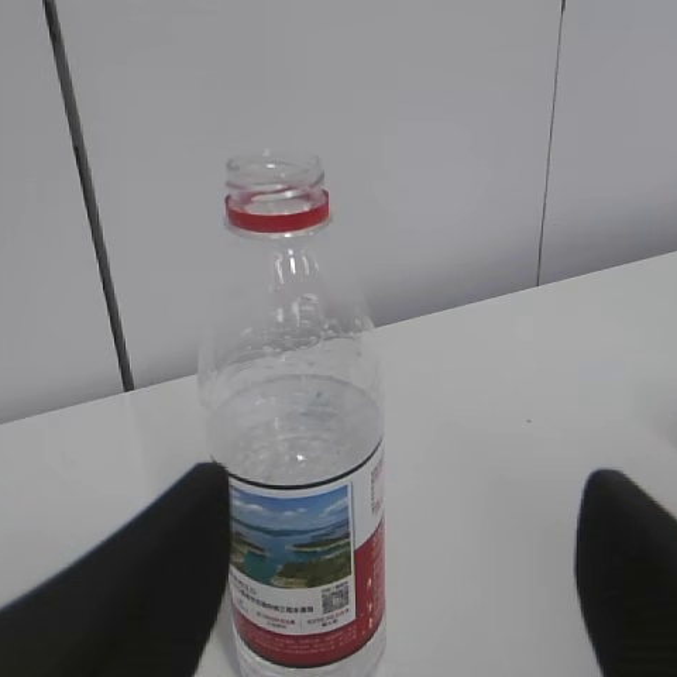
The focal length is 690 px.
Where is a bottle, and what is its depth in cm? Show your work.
Pixel: (289, 367)
Opposite edges: (206, 421), (379, 409)
Size in the image = √((379 − 206)² + (421 − 409)²) = 173 px
Physical size ≈ 5.8 cm
Depth = focal length × physical size ÷ size in the image = 690 × 5.8 ÷ 173 = 23.1 cm
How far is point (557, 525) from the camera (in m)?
0.382
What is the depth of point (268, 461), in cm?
22.2
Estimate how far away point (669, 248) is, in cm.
77.8
